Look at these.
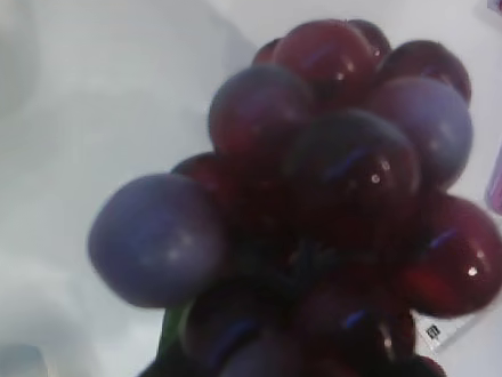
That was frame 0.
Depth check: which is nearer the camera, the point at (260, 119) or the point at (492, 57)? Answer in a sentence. The point at (260, 119) sits closer.
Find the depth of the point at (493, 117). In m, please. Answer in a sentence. Its depth is about 0.251 m.
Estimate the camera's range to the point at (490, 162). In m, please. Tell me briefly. About 0.254 m from the camera.
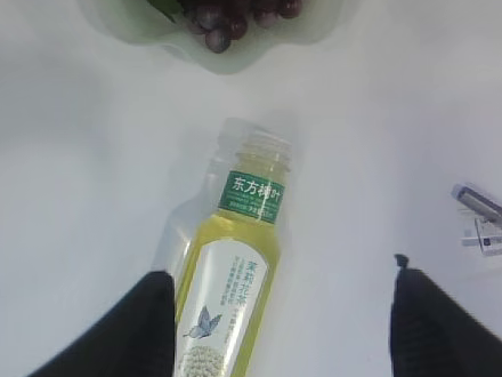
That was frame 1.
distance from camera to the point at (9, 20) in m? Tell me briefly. Roughly 0.417 m from the viewpoint.
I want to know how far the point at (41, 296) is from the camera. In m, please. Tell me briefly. Around 0.406 m.
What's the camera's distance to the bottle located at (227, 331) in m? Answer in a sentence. The camera is 0.353 m from the bottle located at (227, 331).
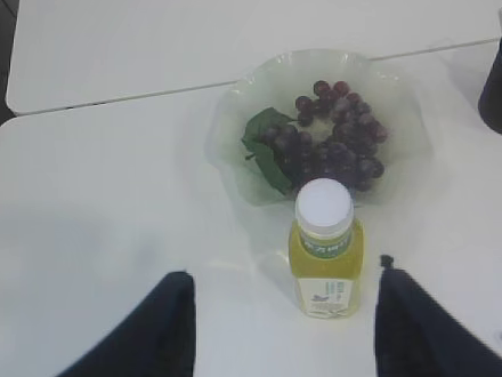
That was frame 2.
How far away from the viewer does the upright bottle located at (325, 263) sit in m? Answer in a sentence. Its depth is about 0.433 m.
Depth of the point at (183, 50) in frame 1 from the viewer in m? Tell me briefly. Roughly 0.424 m.
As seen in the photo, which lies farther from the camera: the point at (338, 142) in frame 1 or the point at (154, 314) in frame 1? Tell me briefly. The point at (338, 142) in frame 1, I'd say.
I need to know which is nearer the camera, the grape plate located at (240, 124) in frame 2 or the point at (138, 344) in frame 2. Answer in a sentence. The point at (138, 344) in frame 2 is the nearer one.
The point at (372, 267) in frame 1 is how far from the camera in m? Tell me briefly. Looks like 0.421 m.
